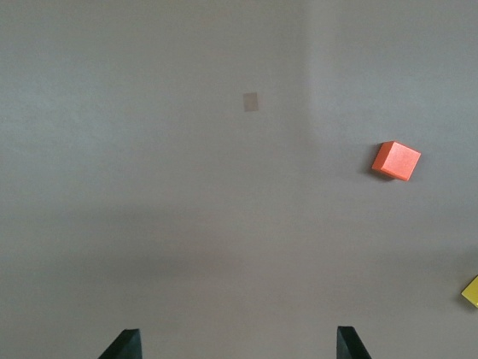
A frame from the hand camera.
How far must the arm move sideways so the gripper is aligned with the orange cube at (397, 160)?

Right: 0.22 metres.

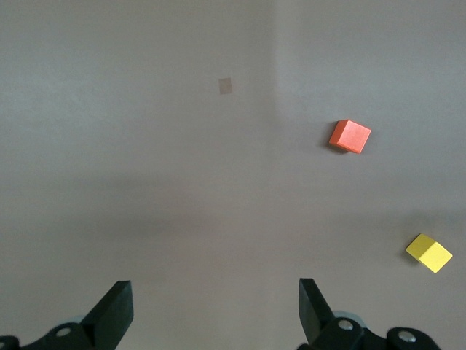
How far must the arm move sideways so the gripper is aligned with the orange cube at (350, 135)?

Right: 0.22 metres.

